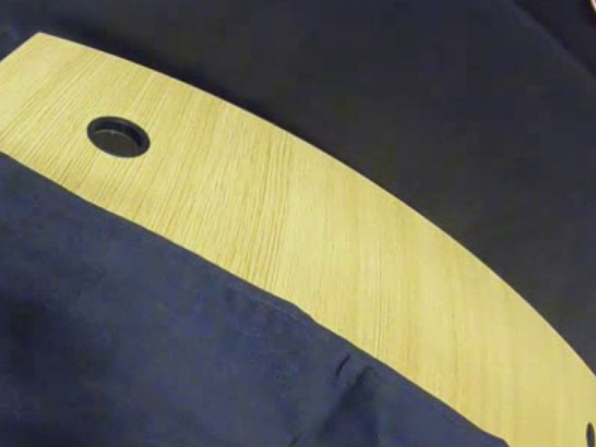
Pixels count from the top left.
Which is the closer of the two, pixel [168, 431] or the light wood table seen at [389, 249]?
The nearer one is pixel [168, 431].
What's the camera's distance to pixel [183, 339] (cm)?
28.3 cm from the camera.
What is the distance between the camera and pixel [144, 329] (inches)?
10.7 in or so.
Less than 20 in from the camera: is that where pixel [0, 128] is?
Yes.
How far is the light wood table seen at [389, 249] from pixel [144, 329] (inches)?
Just about 11.9 in.
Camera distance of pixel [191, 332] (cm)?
28.9 cm.
